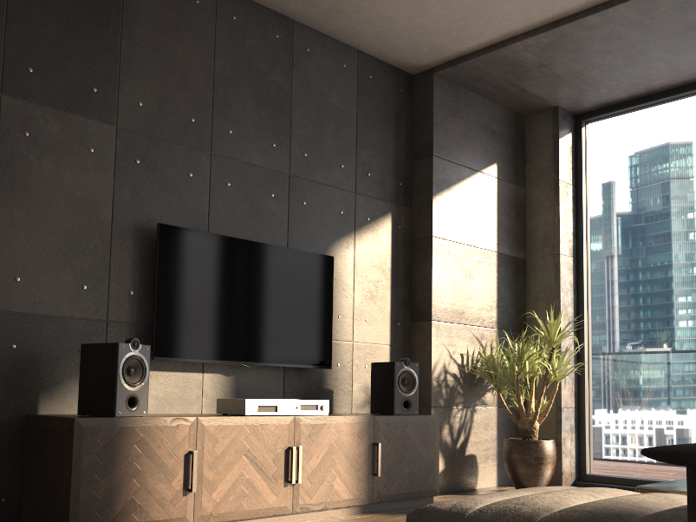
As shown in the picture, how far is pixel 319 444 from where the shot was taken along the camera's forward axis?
160 inches

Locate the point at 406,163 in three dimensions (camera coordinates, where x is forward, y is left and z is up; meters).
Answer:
(5.66, -0.42, 0.71)

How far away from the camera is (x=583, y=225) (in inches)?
245

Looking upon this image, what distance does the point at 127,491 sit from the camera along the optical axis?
129 inches

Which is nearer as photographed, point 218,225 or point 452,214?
point 218,225

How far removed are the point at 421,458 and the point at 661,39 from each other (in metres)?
3.12

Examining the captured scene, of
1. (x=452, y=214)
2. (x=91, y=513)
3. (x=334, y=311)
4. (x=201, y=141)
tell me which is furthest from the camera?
(x=452, y=214)

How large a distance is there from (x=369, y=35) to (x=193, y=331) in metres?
2.39

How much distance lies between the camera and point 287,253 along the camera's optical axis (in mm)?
4653

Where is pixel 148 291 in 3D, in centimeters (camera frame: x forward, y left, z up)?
(406, 106, -16)

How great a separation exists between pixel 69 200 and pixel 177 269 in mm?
640

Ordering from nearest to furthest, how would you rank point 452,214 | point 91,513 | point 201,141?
1. point 91,513
2. point 201,141
3. point 452,214

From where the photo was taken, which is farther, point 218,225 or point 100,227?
point 218,225

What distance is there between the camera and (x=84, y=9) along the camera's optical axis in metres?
4.01

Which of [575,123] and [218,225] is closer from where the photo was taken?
[218,225]

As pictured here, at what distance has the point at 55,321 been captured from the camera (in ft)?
12.1

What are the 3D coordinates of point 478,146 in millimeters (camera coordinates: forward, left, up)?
(5982, -1001, 879)

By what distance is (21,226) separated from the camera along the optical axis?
363 centimetres

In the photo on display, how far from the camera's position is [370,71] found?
5497 mm

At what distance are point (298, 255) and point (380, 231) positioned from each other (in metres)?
0.87

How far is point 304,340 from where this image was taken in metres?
4.67

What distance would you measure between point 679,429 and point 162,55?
430 cm

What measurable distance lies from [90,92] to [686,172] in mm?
4194
